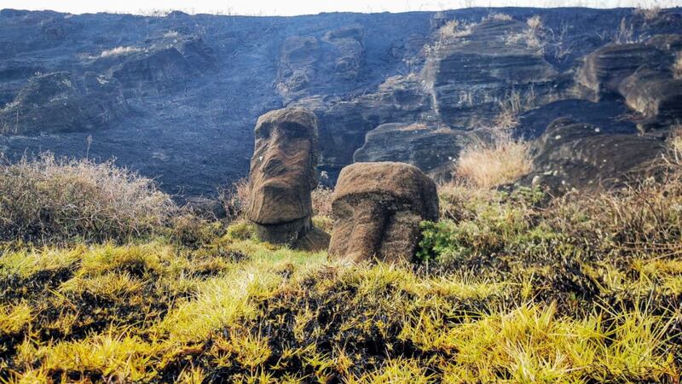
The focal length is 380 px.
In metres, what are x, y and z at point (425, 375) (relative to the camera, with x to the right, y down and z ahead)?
(0.39, 0.85, 1.77)

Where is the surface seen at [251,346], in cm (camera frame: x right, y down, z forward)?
(-44, 75, 186)

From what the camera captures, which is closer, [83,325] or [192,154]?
[83,325]

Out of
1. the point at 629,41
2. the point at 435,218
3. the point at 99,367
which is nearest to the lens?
the point at 99,367

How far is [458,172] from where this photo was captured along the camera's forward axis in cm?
1032

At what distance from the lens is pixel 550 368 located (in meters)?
1.52

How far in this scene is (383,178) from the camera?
14.0 ft

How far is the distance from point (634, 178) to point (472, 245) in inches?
143

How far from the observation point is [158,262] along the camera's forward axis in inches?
139

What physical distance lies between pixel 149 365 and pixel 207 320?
0.39 m

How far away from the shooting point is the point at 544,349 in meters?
1.66

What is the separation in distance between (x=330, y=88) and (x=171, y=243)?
1602 cm

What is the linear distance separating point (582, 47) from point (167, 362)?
23686 millimetres

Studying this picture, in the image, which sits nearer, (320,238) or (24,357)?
(24,357)

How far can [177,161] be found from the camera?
41.2 ft

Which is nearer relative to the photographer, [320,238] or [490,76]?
[320,238]

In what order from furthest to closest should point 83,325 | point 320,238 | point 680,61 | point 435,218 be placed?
point 680,61
point 320,238
point 435,218
point 83,325

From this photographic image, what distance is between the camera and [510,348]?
65.1 inches

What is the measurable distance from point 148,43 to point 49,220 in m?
20.1

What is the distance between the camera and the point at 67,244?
157 inches

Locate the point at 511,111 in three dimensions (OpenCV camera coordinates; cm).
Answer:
(656, -309, 1469)

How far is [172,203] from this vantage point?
7379mm

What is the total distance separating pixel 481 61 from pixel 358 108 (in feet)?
18.3
